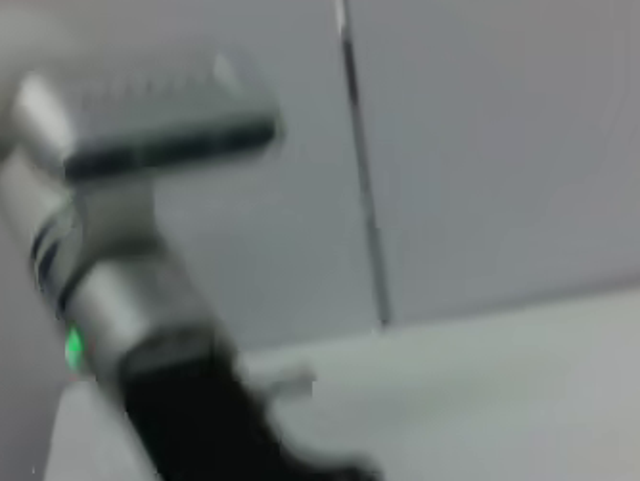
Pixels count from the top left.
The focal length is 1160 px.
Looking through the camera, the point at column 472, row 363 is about 74.7 centimeters away.
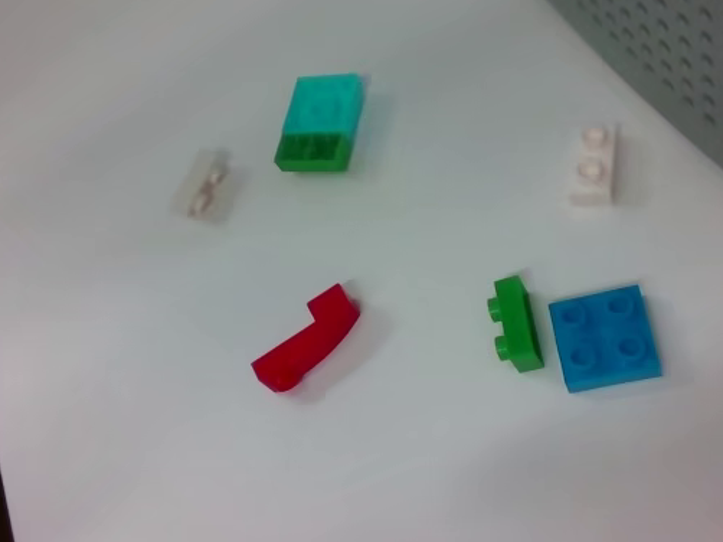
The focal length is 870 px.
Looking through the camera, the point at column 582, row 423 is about 30.7 centimeters away.
